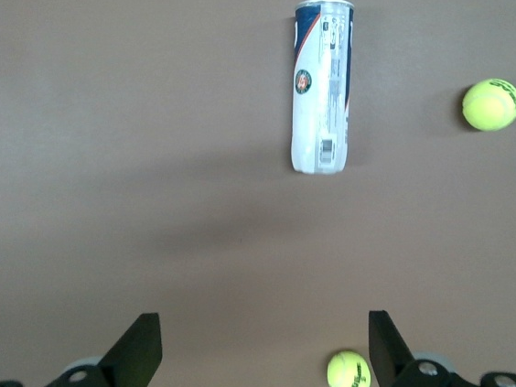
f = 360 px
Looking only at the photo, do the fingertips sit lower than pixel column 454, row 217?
yes
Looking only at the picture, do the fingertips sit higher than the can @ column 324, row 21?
no
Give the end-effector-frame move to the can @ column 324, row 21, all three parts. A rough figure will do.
6 cm right, 23 cm up and 28 cm forward
